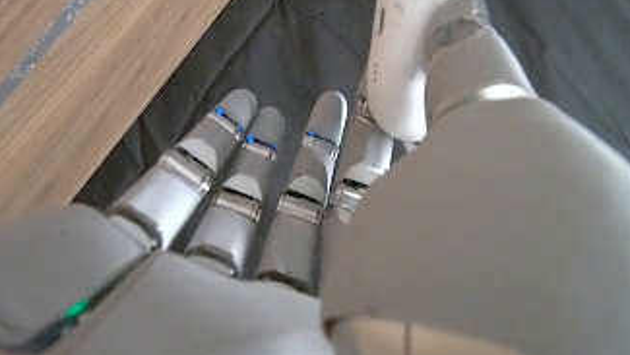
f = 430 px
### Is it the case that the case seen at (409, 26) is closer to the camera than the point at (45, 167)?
Yes.

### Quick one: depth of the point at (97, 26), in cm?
About 38.7 centimeters.

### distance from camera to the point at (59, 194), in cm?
About 52.2 centimeters.

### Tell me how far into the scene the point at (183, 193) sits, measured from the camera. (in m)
About 0.114 meters.

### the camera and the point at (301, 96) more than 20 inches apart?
Yes.

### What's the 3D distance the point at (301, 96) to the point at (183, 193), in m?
About 0.545 meters.

